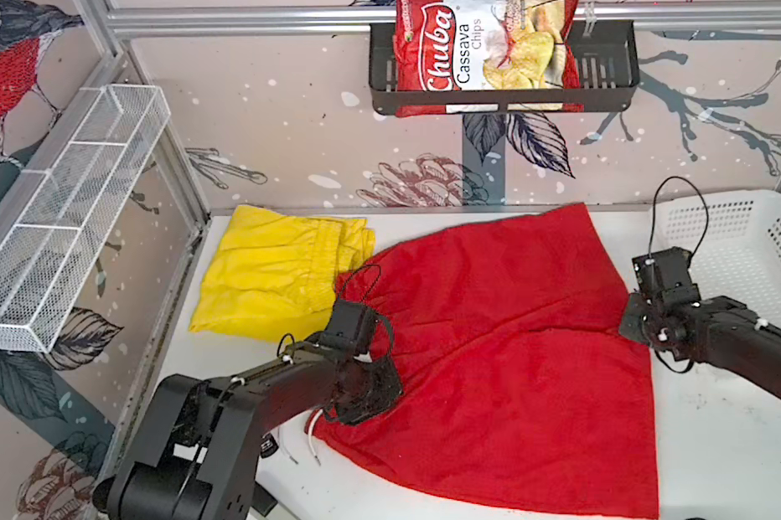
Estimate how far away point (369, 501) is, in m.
0.868
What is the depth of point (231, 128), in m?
1.140
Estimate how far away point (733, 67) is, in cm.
106.1
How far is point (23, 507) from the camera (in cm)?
78.4
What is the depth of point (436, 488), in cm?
87.3
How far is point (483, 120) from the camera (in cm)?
114.9
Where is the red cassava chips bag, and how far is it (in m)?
(460, 51), 0.914 m
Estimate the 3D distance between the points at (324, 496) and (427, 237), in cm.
51.6
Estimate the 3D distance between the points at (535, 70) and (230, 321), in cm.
65.2
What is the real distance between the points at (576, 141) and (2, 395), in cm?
99.5
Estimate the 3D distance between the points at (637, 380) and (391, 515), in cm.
41.6
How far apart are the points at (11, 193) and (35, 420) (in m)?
0.302
